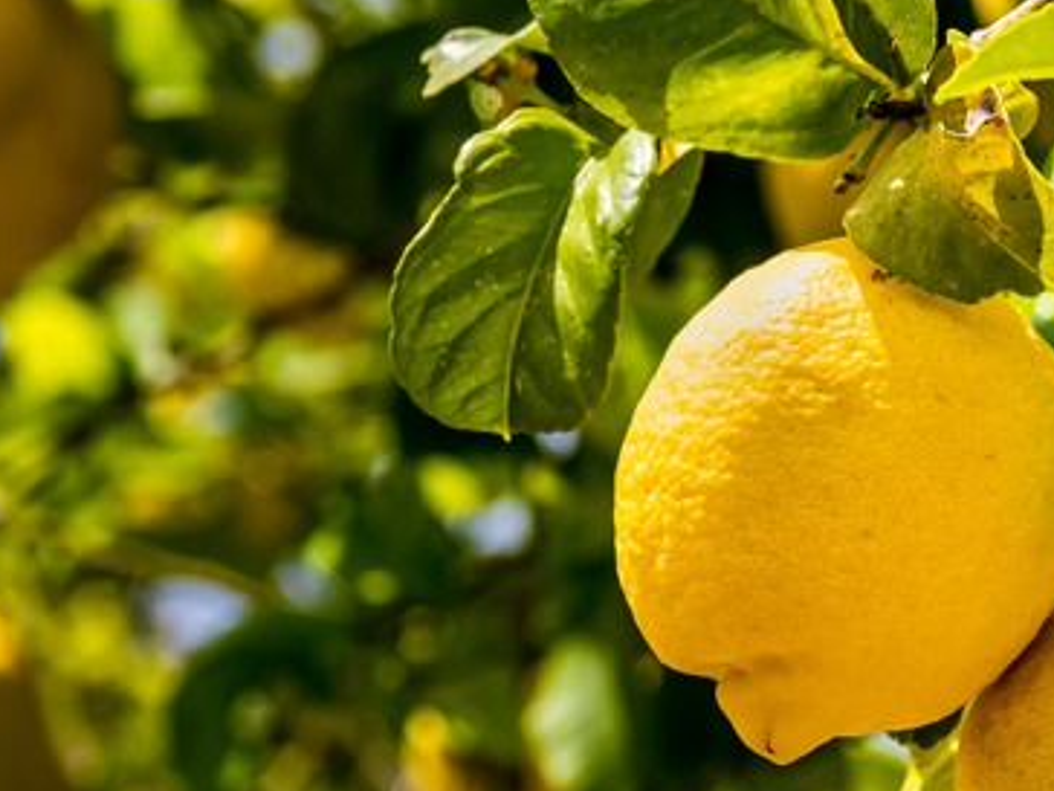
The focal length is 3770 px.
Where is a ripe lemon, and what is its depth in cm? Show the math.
Pixel: (849, 496)
Edges: (728, 717), (965, 305)
Size in pixels = sqrt((965 - 728)**2 + (717 - 305)**2) = 475 px
Real size ~ 7.7 cm
Distance = focal length * real size / size in pixels = 3770 * 7.7 / 475 = 61.1 cm
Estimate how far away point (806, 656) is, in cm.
60.7
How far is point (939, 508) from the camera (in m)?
0.60
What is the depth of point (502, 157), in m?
0.66
